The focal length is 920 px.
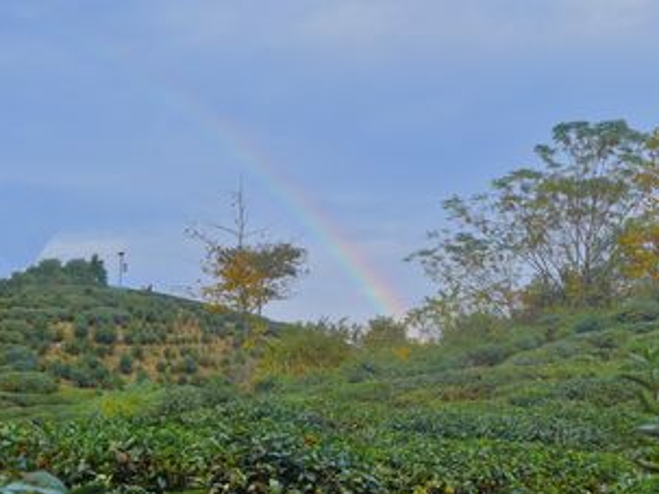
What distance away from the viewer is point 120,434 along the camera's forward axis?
10.4 feet

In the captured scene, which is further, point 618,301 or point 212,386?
point 618,301

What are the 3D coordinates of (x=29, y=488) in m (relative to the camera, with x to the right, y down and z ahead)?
(-0.35, 0.28, 1.11)

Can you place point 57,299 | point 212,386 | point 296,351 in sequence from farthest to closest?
1. point 57,299
2. point 296,351
3. point 212,386

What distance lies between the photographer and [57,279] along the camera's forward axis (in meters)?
34.6

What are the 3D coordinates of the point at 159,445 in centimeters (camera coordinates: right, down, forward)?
(-52, 61, 293)

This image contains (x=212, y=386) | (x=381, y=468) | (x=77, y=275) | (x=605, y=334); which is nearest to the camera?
(x=381, y=468)

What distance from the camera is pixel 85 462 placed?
2.80 metres

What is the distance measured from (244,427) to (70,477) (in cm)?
77

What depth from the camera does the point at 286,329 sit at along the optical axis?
739 inches

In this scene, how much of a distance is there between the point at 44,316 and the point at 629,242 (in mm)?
15803

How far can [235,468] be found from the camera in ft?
9.04

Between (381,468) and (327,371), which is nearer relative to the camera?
(381,468)

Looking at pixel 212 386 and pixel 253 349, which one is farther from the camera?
pixel 253 349

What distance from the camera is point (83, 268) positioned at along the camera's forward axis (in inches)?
1463

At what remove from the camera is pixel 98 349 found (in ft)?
76.4

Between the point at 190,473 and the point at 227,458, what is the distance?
0.15m

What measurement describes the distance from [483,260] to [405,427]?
16.0 m

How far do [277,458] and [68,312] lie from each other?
25146 mm

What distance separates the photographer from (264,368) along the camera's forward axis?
16476 millimetres

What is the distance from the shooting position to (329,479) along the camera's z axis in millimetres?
2825

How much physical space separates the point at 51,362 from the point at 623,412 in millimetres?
16649

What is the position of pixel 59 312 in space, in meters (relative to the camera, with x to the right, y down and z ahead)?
(-7.58, 1.83, 26.81)
